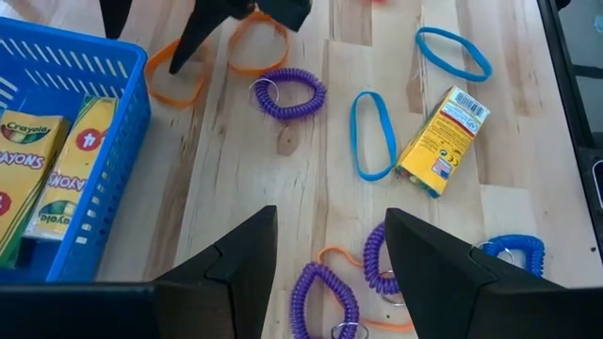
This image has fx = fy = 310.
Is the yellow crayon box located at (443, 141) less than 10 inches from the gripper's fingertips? Yes
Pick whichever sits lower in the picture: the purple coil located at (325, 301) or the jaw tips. The purple coil located at (325, 301)
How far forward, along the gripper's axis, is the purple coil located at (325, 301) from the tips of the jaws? Around 0.061 metres
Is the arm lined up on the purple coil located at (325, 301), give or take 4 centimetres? No
